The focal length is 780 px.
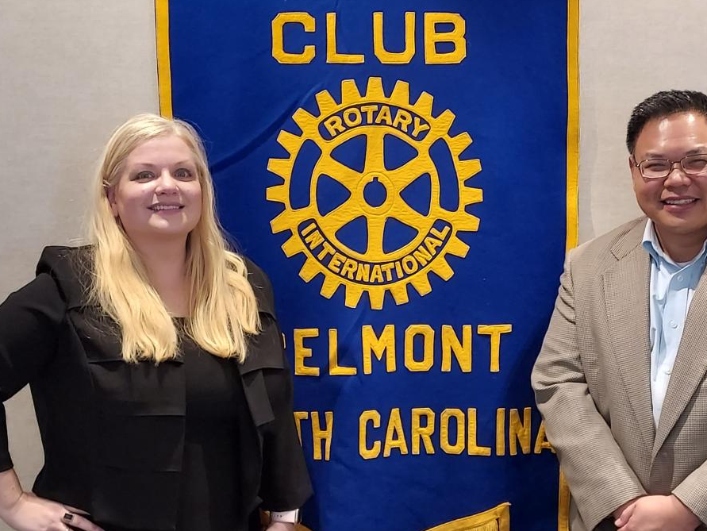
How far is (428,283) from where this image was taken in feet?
6.52

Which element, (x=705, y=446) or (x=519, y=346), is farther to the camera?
(x=519, y=346)

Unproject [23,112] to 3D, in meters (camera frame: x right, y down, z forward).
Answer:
(-0.82, -0.38, 1.99)

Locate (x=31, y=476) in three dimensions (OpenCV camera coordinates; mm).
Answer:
(-842, 553, 2087)

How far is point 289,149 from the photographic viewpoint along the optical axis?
197cm

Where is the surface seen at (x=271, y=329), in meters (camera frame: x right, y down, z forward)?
(-0.18, 0.14, 1.74)

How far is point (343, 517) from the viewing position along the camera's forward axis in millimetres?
2006

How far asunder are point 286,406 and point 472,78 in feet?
3.05

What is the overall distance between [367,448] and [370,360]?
23 centimetres

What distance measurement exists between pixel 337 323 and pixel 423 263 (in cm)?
27

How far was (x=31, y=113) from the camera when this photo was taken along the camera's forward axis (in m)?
1.99

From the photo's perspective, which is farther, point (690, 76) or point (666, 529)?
point (690, 76)

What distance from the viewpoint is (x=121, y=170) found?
1641 mm

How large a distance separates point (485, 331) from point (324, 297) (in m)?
0.42

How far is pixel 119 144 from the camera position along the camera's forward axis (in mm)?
1644

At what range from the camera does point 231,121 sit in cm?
196

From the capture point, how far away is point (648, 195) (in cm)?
161

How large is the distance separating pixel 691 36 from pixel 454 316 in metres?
0.94

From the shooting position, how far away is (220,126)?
1965mm

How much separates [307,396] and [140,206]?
686 mm

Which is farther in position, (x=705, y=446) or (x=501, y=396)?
(x=501, y=396)
